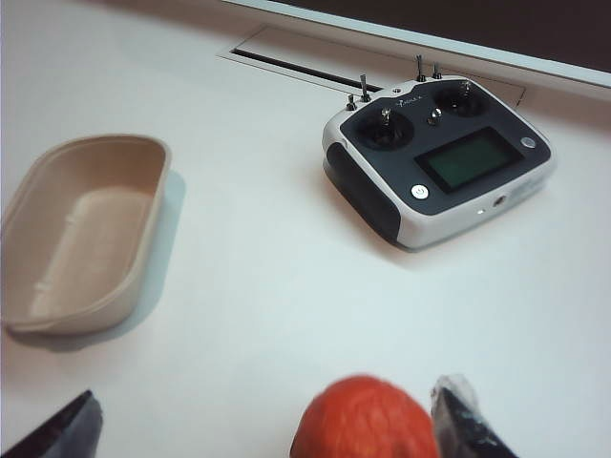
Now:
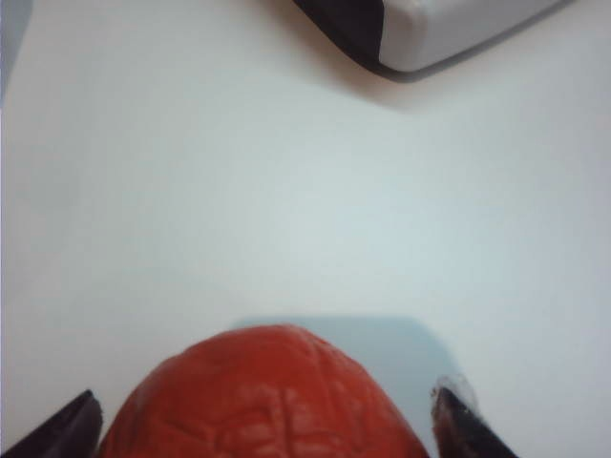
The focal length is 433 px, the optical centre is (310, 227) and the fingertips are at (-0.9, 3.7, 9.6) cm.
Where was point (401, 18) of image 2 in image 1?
[409, 224]
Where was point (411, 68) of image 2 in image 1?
[415, 246]
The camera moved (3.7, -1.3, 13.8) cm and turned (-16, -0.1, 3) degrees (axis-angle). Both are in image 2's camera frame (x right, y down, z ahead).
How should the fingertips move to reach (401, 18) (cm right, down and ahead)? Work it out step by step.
Same point in image 1: (409, 224)
Lens distortion: small
Corrected for the turn = (409, 224) rotated by (16, 0.1, -3) degrees = (411, 94)
Shift in y = 94 - 18 = 76 px
Pixels from centre = 94 - 227 = -133 px
Depth = (focal length * move down - pixels from centre * move ahead) / shift = (433 * (-1.3) - (-133) * 13.8) / 76 = (-562.9 - (-1835.4)) / 76 = 1272.5 / 76 = 16.7 cm
Right of the camera = (x - centre x) * depth / focal length = (401 - 310) * 16.7 / 433 = 3.5 cm
Down from the camera = (y - centre y) * depth / focal length = (18 - 227) * 16.7 / 433 = -8.1 cm
Offset = (right, down, depth) - fingertips = (3.5, -8.1, 16.7) - (-0.9, 3.7, 9.6) = (4.4, -11.8, 7.1) cm
Between the fingers? no
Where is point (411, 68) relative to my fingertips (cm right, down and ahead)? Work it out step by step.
Same point in image 1: (415, 246)
Lens distortion: small
Corrected for the turn = (415, 246) rotated by (16, 0.1, -3) degrees = (417, 117)
Shift in y = 117 - 68 = 49 px
Pixels from centre = 117 - 227 = -110 px
Depth = (focal length * move down - pixels from centre * move ahead) / shift = (433 * (-1.3) - (-110) * 13.8) / 49 = (-562.9 - (-1518)) / 49 = 955.1 / 49 = 19.5 cm
Right of the camera = (x - centre x) * depth / focal length = (411 - 310) * 19.5 / 433 = 4.5 cm
Down from the camera = (y - centre y) * depth / focal length = (68 - 227) * 19.5 / 433 = -7.2 cm
Offset = (right, down, depth) - fingertips = (4.5, -7.2, 19.5) - (-0.9, 3.7, 9.6) = (5.4, -10.9, 9.9) cm
Between the fingers? no
